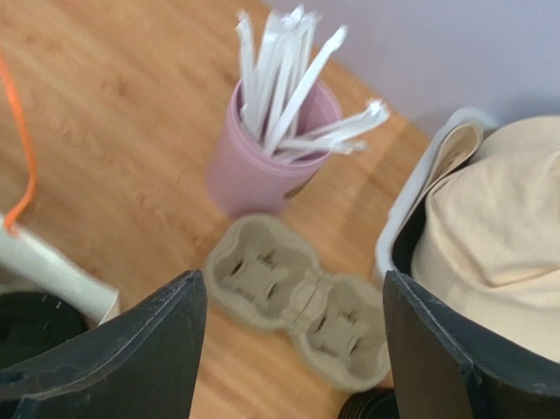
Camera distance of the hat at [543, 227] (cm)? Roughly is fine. 45
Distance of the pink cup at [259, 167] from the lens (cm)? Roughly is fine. 47
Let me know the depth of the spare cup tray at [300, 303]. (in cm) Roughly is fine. 50
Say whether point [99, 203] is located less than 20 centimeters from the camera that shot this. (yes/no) No.
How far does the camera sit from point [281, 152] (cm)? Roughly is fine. 53
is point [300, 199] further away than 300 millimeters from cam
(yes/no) Yes.
